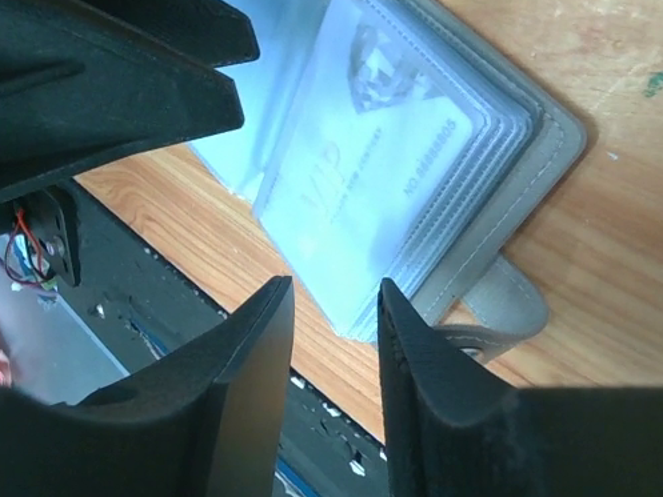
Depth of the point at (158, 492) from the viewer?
About 0.056m.
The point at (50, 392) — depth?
About 0.603m.
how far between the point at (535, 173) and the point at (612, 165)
About 0.016m.
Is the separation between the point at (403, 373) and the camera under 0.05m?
Nope.
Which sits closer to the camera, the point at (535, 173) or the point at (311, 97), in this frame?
The point at (535, 173).
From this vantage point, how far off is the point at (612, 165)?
About 0.121m.
